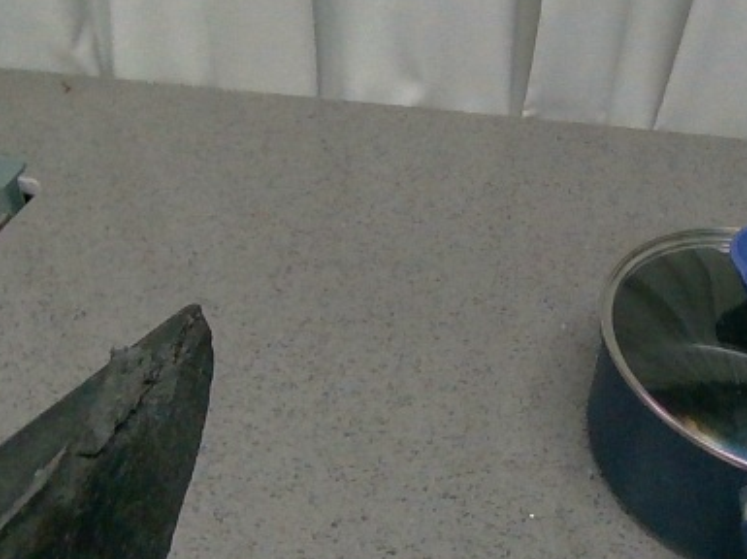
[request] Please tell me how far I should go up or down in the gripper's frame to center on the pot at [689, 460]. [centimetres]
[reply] 20.5 centimetres down.
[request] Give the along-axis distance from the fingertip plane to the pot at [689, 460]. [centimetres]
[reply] 15.6 centimetres.
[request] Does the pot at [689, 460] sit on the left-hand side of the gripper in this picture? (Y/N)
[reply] N.
